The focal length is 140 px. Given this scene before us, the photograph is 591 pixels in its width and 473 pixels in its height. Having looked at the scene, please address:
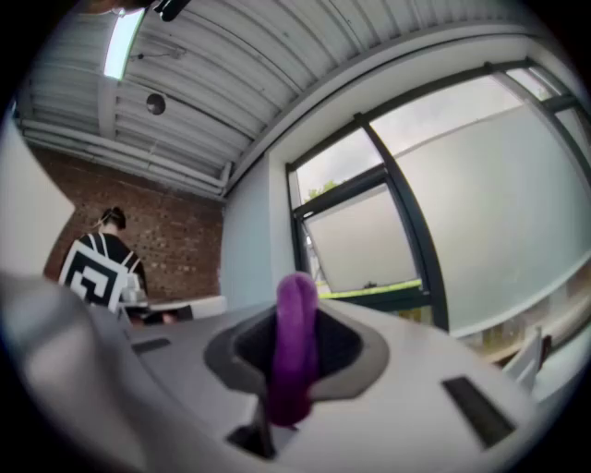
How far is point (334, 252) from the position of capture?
1.178 meters

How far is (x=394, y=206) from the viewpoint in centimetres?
85.4

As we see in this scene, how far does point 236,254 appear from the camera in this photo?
1.333 m

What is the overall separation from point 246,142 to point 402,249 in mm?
1934

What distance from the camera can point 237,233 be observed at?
4.641 ft

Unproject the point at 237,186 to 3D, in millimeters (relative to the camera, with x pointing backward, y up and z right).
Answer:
(-1752, 636, -823)

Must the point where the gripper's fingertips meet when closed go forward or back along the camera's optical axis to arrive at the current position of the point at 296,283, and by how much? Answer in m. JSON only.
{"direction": "back", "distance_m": 0.023}

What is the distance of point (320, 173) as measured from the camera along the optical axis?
130.5 centimetres

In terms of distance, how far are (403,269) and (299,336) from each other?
3.655ft

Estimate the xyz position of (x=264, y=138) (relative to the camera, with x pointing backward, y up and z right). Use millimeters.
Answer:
(-1253, 977, -349)

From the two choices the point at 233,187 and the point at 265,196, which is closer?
the point at 265,196

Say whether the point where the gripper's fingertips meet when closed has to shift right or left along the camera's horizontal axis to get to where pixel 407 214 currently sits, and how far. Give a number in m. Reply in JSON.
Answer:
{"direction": "right", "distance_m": 0.618}

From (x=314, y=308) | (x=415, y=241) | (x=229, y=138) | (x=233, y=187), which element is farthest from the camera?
(x=233, y=187)

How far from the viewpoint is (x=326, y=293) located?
4.078ft

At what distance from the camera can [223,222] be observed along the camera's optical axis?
182.5 cm

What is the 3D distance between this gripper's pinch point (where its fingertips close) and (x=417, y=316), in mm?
966

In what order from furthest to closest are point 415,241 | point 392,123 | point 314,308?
point 392,123 > point 415,241 > point 314,308

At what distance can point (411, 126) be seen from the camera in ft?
2.434

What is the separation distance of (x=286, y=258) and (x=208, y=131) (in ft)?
5.315

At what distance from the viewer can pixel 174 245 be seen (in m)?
1.250

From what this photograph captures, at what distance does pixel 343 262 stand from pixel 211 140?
1955 millimetres

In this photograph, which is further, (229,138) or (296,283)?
(229,138)

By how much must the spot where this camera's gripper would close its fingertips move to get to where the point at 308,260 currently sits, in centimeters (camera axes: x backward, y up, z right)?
(-106.3, -18.6, 9.6)

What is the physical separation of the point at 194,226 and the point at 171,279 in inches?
26.71

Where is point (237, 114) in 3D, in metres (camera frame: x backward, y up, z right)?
(-1.123, 1.239, -0.632)

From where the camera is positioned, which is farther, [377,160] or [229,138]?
[229,138]

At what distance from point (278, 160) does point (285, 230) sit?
2.715ft
